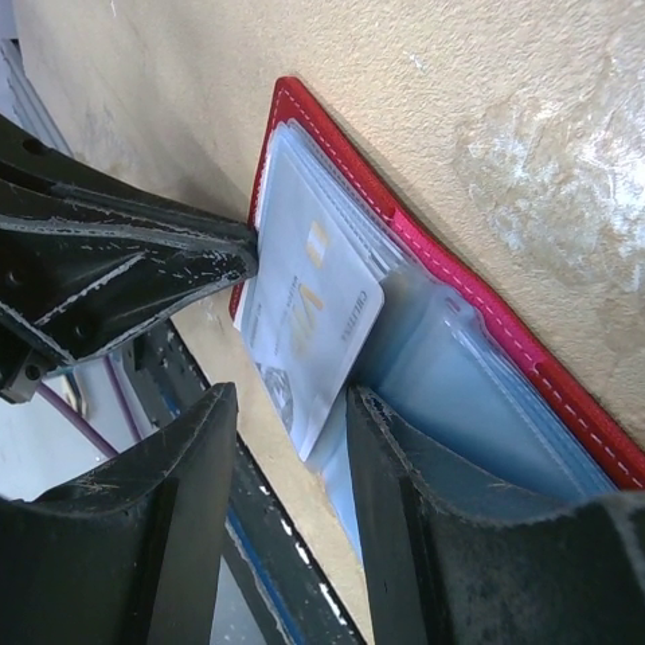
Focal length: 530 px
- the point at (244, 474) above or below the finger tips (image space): below
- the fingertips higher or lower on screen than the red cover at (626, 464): higher
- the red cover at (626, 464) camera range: 3.5 in
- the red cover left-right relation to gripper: right
